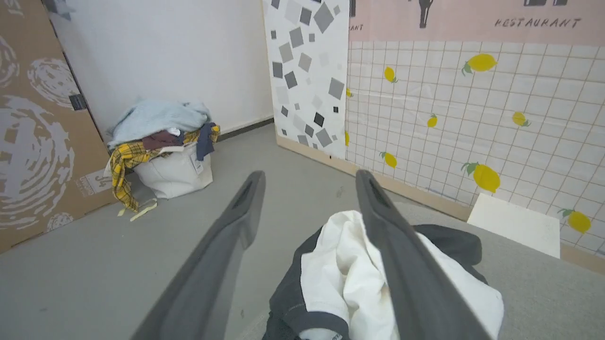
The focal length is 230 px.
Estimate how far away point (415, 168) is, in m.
0.947
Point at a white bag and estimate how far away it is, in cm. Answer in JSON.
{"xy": [175, 175], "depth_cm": 108.2}
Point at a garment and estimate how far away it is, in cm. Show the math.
Position in the image: (154, 116)
Edge pixels: (112, 128), (206, 107)
Apparent span = √((206 - 112)² + (128 - 107)²) = 96 px
True span ≈ 44.9 cm
Distance from the camera = focal length · true span / apparent span = 230 · 44.9 / 96 = 107.6 cm
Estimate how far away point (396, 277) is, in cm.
7.5
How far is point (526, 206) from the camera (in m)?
0.716
